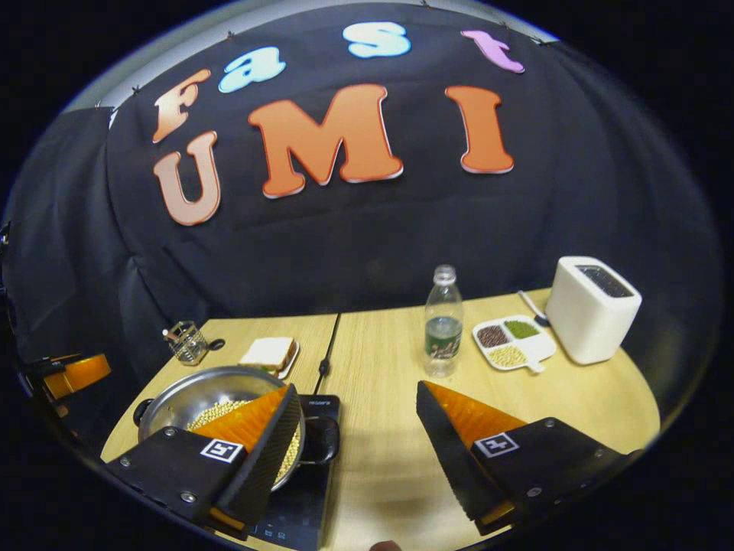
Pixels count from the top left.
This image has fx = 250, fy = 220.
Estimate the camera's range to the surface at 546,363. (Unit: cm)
About 33.9 cm from the camera.
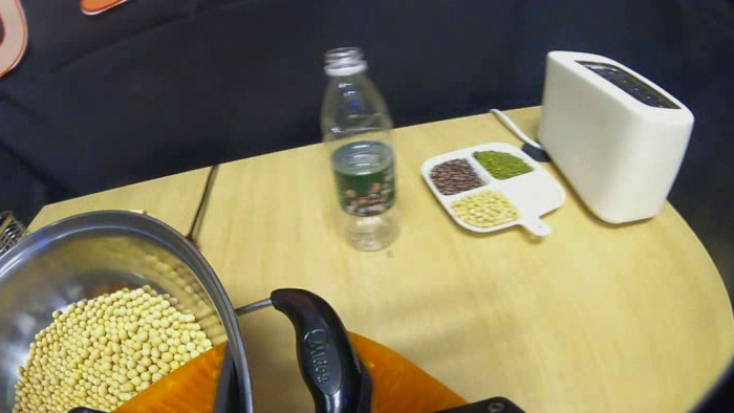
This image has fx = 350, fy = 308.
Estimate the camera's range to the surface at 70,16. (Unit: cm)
About 30.7 cm from the camera.
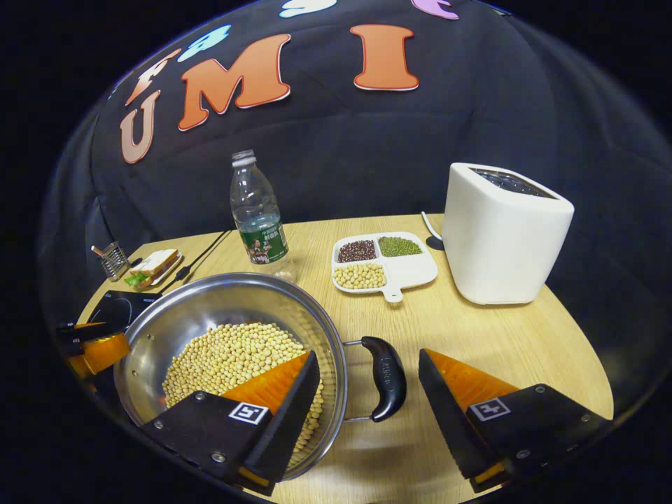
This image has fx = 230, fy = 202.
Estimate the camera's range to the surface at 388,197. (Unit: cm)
About 56.5 cm from the camera.
